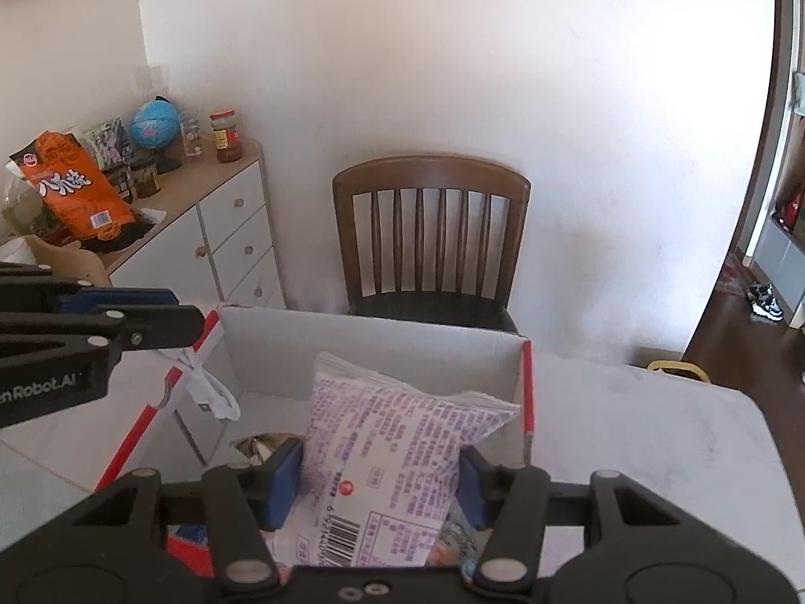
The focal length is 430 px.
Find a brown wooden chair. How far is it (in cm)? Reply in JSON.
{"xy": [436, 173], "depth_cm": 91.3}
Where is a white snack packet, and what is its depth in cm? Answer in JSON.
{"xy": [388, 443], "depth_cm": 12.0}
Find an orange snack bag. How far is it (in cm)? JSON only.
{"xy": [74, 186], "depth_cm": 53.8}
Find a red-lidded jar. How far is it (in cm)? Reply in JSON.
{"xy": [225, 135], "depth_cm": 94.1}
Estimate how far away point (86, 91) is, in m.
0.750
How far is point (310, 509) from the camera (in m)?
0.117
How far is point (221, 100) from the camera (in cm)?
95.9
